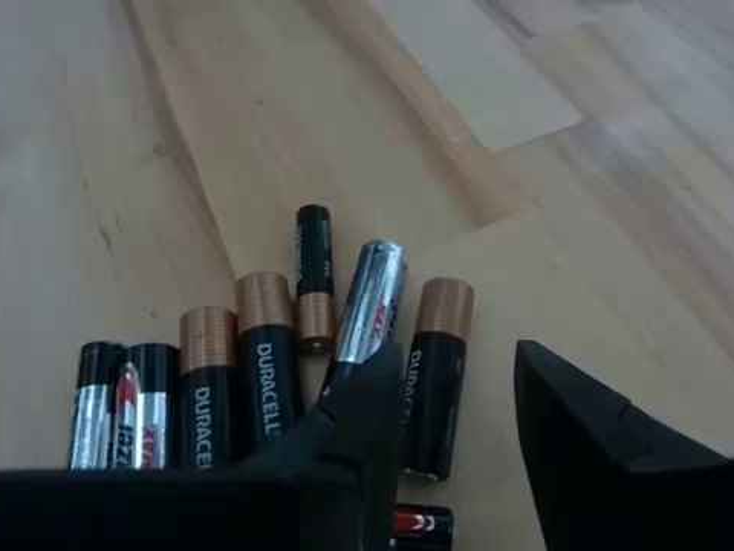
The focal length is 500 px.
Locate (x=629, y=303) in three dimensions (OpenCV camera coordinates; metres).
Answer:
(0.075, 0.008, 0.136)

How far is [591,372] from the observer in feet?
0.414

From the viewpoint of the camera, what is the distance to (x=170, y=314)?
0.139m

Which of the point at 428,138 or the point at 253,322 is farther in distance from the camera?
the point at 428,138

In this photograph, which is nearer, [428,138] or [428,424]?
[428,424]

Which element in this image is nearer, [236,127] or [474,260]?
[474,260]

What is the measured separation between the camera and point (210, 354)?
12.0cm

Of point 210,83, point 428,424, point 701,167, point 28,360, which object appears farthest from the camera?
point 210,83

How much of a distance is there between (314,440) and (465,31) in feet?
0.632

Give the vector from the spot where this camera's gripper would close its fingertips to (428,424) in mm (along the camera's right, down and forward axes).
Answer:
(-4, 15, 4)

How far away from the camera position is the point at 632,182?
160 mm

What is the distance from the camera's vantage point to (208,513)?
38mm

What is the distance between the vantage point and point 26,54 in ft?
0.662

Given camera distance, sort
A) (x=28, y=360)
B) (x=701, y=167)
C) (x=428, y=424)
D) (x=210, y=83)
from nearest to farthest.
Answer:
(x=428, y=424), (x=28, y=360), (x=701, y=167), (x=210, y=83)

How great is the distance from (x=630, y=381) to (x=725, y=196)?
8.0 centimetres

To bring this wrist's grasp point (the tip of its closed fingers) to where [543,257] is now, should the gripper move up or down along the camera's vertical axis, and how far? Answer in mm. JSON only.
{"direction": "up", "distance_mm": 24}

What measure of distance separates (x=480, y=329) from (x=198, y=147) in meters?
0.113

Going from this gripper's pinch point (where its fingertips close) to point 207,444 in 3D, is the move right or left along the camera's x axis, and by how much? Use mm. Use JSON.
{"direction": "left", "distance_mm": 52}

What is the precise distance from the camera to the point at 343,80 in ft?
0.623

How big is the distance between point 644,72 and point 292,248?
0.512ft

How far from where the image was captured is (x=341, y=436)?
0.217 ft

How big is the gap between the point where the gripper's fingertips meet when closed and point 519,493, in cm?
3.6

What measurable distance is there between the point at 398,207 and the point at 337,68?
73 millimetres

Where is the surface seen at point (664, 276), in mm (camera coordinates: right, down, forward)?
(88, 0, 141)

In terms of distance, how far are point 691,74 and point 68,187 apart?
0.761 ft

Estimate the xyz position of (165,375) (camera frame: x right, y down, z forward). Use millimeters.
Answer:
(-47, 23, 119)

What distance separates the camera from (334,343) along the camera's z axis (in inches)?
5.07
